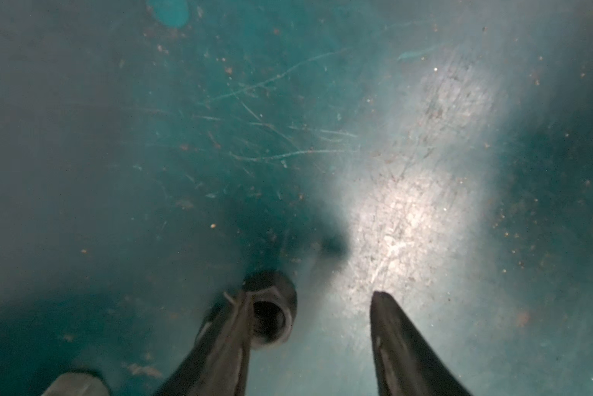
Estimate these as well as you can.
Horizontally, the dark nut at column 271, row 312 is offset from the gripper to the left.
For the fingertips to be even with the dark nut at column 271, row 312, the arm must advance 0.005 m.
